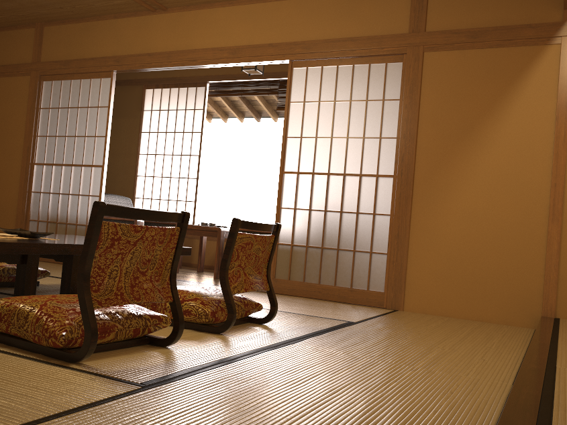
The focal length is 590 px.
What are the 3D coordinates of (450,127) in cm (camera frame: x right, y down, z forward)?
(121, -62, 437)

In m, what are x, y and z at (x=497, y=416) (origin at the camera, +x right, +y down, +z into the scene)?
(0.64, 0.61, 1.80)

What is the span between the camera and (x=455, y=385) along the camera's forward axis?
2154 mm

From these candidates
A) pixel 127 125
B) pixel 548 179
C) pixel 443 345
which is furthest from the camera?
pixel 127 125

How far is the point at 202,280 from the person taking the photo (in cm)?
545

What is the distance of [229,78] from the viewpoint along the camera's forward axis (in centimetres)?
715

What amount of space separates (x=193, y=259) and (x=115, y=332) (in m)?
5.04

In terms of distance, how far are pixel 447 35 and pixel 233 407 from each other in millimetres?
3578

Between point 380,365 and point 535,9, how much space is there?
302 cm

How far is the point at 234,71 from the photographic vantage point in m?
7.13

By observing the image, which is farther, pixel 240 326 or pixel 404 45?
pixel 404 45

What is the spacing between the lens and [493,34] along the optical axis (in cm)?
427

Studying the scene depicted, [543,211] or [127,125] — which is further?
[127,125]

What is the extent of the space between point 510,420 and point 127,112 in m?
7.13

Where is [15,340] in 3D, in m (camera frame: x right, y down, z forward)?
(-0.96, 0.46, 2.11)

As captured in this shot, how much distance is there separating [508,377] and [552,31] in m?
2.71

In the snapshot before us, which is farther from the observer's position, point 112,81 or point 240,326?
point 112,81

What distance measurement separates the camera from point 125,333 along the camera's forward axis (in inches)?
87.8

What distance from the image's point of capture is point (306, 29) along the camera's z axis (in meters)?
4.91

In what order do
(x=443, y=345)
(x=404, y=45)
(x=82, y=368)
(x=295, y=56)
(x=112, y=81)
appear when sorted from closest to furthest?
1. (x=82, y=368)
2. (x=443, y=345)
3. (x=404, y=45)
4. (x=295, y=56)
5. (x=112, y=81)

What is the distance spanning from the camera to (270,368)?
2154 mm

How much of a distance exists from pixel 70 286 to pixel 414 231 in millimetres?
2528

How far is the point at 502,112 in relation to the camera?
422 cm
